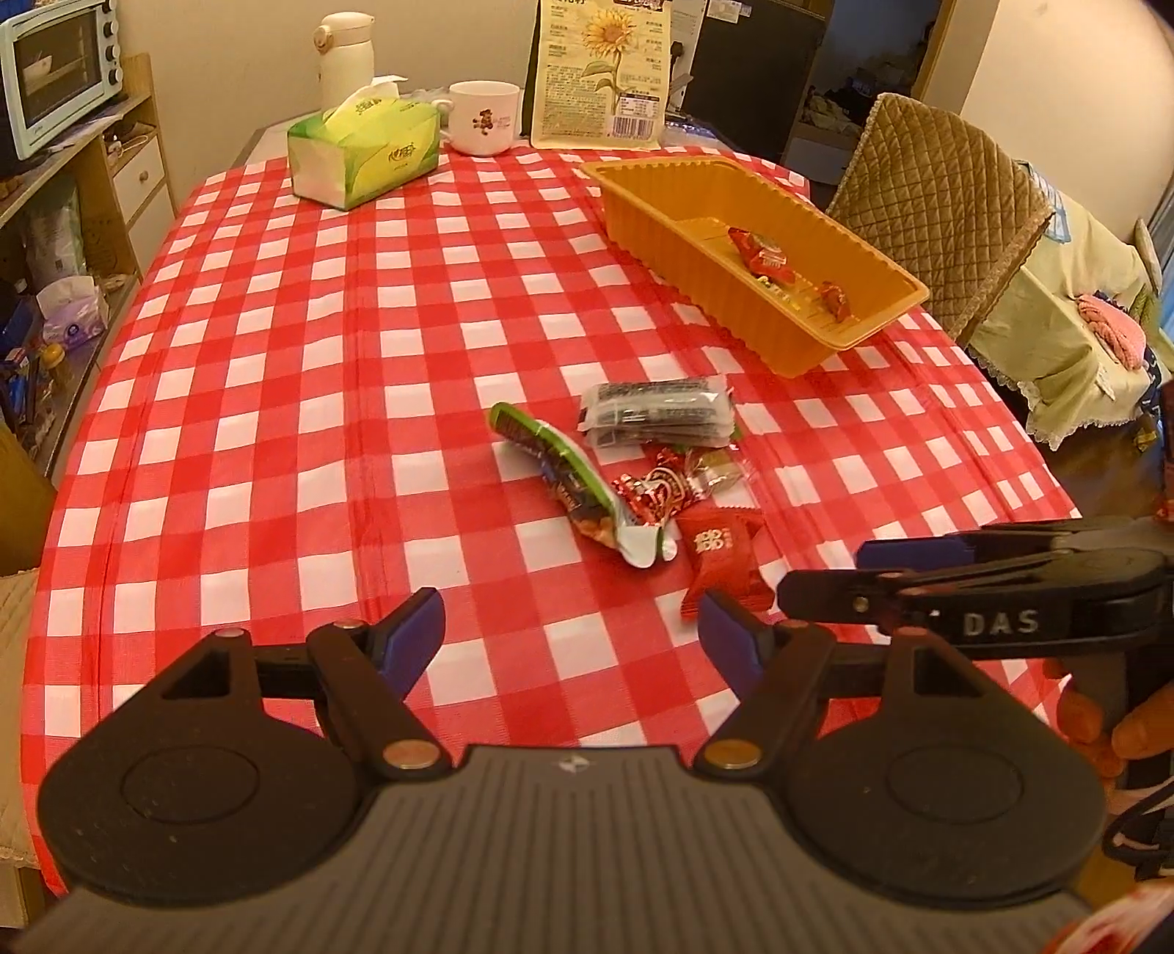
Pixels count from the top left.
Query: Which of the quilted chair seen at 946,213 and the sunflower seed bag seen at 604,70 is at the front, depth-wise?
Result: The sunflower seed bag.
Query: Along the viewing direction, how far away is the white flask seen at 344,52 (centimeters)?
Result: 44.8 cm.
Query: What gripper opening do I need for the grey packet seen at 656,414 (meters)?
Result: 0.037 m.
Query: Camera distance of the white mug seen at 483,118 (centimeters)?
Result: 53.2 cm.
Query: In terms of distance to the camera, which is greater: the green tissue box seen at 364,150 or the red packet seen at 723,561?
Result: The green tissue box.
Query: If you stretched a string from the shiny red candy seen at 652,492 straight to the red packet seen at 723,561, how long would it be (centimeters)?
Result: 5.3 cm.
